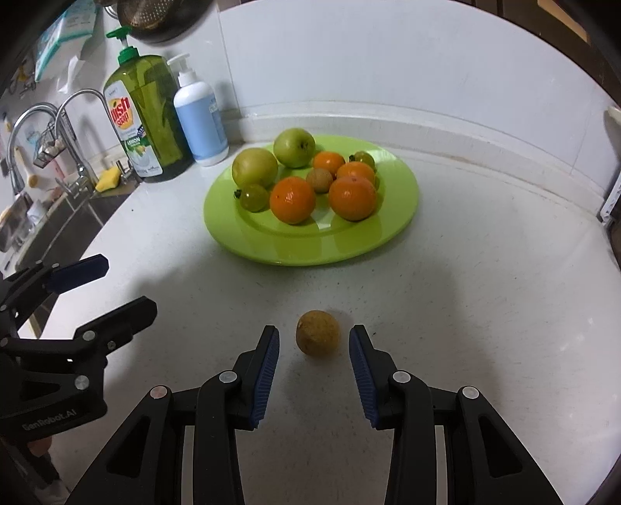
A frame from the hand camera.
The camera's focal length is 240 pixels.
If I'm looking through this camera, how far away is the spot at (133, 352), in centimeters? 15.4
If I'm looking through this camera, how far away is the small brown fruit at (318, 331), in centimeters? 13.5
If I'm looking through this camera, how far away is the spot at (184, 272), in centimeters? 20.1
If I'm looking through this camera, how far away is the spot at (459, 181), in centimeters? 24.9
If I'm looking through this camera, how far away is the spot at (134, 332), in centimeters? 10.0
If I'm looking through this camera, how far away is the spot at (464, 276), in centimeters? 17.1
